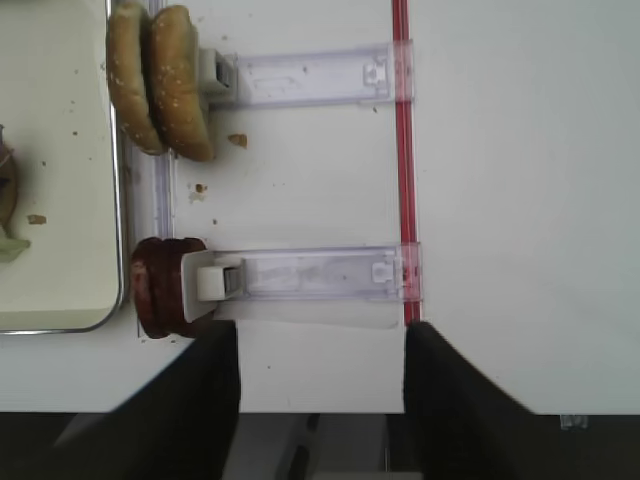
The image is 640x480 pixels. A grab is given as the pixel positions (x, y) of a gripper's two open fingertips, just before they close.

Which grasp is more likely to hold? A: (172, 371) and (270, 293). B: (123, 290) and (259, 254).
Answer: B

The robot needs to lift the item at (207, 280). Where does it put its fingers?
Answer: [[170, 215], [214, 343]]

